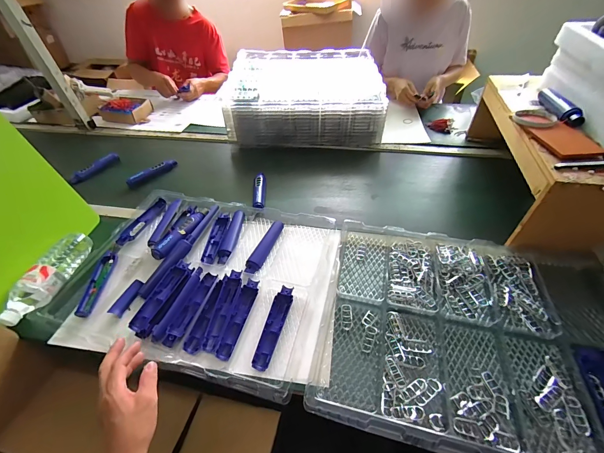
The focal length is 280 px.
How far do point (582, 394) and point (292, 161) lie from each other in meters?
0.921

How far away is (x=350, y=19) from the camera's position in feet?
6.811

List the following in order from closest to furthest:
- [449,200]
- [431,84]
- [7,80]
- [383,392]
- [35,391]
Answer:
[383,392]
[35,391]
[449,200]
[431,84]
[7,80]

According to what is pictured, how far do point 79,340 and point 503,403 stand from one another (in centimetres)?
75.8

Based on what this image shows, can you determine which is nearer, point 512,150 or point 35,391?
point 35,391

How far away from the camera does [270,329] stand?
545mm

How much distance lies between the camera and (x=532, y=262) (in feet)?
2.036

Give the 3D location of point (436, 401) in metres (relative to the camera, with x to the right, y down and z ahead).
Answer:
(0.217, 0.283, 0.457)

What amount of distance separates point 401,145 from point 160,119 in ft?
3.413

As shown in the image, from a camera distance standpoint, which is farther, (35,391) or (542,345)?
(35,391)

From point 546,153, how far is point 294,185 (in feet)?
2.083

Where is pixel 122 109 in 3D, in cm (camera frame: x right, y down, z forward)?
(-75.3, -49.0, 118.7)

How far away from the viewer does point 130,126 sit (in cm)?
120.6

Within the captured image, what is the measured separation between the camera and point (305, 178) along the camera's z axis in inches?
37.64

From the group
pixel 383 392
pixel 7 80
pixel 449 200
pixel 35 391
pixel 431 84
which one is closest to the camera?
pixel 383 392

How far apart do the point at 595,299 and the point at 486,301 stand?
21.6cm

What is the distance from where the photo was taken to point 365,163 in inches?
37.56

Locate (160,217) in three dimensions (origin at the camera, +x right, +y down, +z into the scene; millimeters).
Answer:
(-396, -26, 789)

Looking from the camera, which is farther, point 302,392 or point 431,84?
point 431,84

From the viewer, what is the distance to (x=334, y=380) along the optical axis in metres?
0.487

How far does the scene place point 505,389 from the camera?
465 millimetres

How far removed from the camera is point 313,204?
83.3 cm

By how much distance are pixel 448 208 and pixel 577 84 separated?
0.406m
